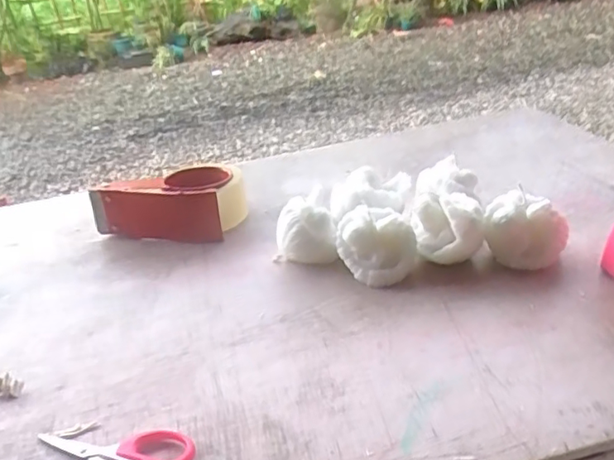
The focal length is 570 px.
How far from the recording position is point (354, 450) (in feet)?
1.19

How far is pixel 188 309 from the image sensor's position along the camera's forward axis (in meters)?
0.52

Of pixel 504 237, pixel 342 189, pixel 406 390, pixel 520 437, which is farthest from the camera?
pixel 342 189

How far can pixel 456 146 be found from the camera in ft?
2.70

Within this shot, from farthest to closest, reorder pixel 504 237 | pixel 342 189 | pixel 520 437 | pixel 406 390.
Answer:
pixel 342 189 → pixel 504 237 → pixel 406 390 → pixel 520 437

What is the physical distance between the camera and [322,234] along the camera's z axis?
532mm

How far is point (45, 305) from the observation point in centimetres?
54.1

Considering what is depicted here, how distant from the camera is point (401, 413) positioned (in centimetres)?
38.7

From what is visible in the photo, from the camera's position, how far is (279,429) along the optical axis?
383mm

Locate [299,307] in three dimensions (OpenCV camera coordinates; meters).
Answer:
(-0.007, 0.068, 0.501)

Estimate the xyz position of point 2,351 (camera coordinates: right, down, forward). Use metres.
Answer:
(-0.261, 0.104, 0.488)

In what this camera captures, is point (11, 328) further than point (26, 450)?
Yes

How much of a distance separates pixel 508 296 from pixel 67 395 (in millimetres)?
366

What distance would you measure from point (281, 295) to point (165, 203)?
0.616ft

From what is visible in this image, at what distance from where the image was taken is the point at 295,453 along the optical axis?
36.4cm

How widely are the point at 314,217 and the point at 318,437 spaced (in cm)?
22.0

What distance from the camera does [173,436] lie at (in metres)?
0.38

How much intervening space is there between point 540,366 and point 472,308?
8.5cm

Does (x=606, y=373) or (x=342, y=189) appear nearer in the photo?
(x=606, y=373)

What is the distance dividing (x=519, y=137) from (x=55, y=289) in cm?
62.0

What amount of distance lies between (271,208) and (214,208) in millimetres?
89

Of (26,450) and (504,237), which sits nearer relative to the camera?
(26,450)

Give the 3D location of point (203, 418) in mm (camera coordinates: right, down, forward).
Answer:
(-72, 131, 396)
